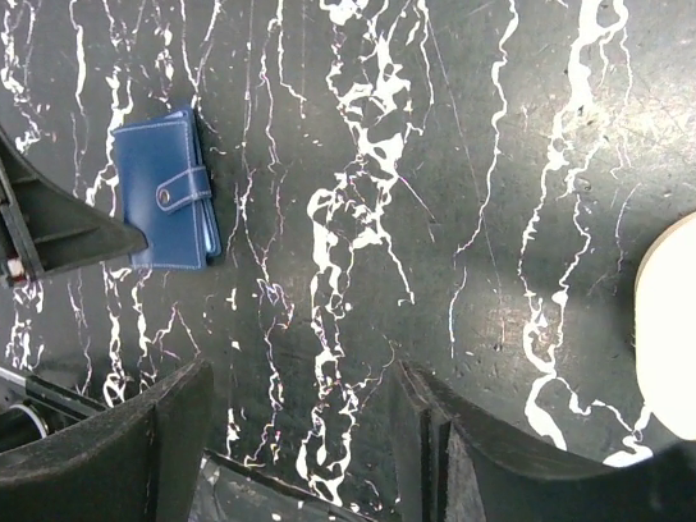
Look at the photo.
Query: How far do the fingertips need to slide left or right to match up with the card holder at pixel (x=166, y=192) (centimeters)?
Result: 9.9 centimeters left.
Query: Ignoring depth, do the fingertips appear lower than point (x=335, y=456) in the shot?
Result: No.
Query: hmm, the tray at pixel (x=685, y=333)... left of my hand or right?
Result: Right.
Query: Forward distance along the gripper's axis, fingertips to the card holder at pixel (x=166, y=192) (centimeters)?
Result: Approx. 20.4 centimeters.
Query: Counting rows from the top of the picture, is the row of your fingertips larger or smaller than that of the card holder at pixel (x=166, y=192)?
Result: Larger.
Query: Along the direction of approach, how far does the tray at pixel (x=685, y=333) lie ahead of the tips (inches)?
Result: Approx. 1.8 inches.
